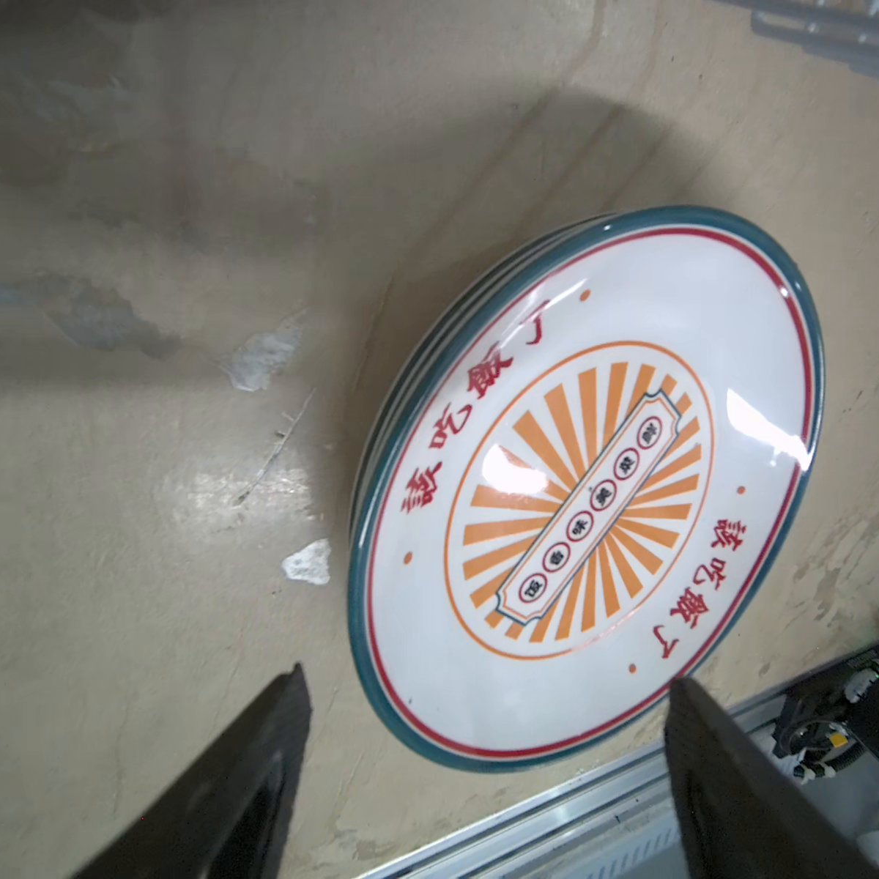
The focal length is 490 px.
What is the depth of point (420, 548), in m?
0.150
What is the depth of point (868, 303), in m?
0.266
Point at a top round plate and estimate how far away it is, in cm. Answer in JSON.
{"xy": [579, 499], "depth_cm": 18.5}
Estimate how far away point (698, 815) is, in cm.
8.5
